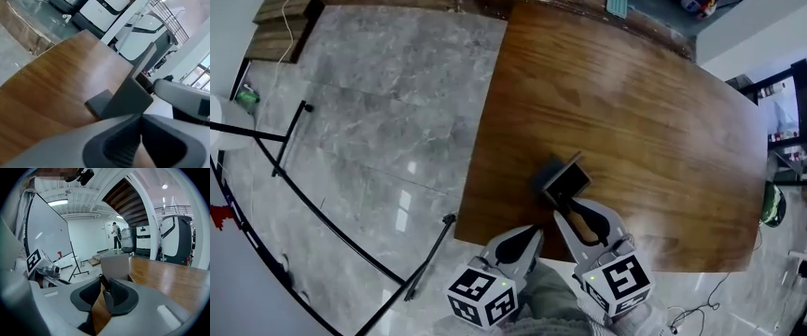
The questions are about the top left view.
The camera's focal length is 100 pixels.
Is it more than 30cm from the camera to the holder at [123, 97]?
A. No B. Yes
A.
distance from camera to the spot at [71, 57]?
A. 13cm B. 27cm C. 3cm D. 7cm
B.
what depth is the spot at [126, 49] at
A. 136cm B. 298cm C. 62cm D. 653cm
A.
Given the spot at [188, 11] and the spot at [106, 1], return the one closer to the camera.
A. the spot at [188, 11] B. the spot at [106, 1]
B.
